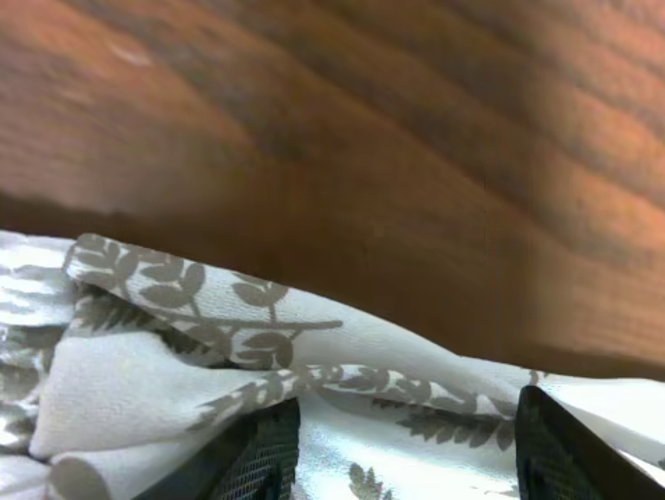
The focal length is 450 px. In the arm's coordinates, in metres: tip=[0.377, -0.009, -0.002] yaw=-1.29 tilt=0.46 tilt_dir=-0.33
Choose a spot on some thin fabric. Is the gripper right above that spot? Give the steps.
Thin fabric: at (124, 344)
Going straight down, the gripper lands at: (389, 404)
Error right in the image: about -0.051 m
Error up in the image: about 0.017 m
Image right, in the arm's axes = (cos(yaw), sin(yaw)) = (cos(-1.29), sin(-1.29)) = (0.277, -0.961)
Image up, in the arm's axes = (-sin(yaw), cos(yaw)) = (0.961, 0.277)
Move = error right * image right + error up * image up = -0.051 * (0.277, -0.961) + 0.017 * (0.961, 0.277) = (0.002, 0.054) m
New position = tip + move = (0.377, -0.009) + (0.002, 0.054) = (0.379, 0.045) m
Distance to move = sqrt(0.002^2 + 0.054^2) = 0.054 m
Lined up (within 0.02 m)? 0.054 >= 0.02, so no
